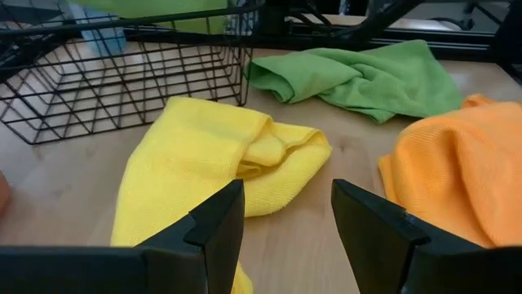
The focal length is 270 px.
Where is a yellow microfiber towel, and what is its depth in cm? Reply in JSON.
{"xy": [213, 142], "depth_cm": 22.2}
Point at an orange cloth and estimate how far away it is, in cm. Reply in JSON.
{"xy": [450, 168], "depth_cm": 21.6}
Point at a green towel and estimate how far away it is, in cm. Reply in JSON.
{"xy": [388, 81], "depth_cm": 31.6}
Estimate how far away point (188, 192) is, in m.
0.20
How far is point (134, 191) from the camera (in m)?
0.19
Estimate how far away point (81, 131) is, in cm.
30.5
